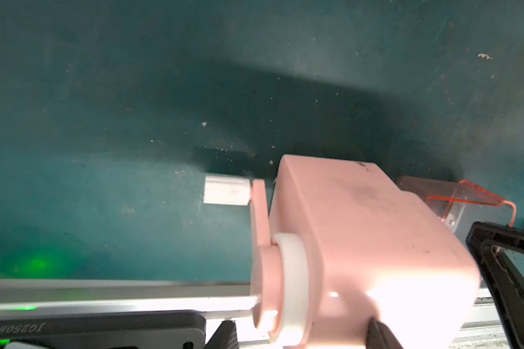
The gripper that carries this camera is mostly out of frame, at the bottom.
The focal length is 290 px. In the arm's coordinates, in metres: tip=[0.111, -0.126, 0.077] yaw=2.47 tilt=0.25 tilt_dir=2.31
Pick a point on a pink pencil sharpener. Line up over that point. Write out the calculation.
Pink pencil sharpener: at (362, 245)
Going straight down, the gripper lands at: (302, 341)
Error right in the picture ~ 0.020 m
Error up in the picture ~ 0.029 m
Picture right, in the arm's axes = (cos(yaw), sin(yaw)) = (cos(2.47), sin(2.47)) = (-0.783, 0.622)
Picture up, in the arm's axes = (-sin(yaw), cos(yaw)) = (-0.622, -0.783)
Move = error right * picture right + error up * picture up = 0.020 * (-0.783, 0.622) + 0.029 * (-0.622, -0.783) = (-0.034, -0.010) m
Target = tip + move = (0.111, -0.126) + (-0.034, -0.010) = (0.077, -0.136) m
Length of the move = sqrt((-0.034)**2 + (-0.010)**2) = 0.035 m
Lined up already (within 0.02 m)? 0.035 >= 0.02, so no
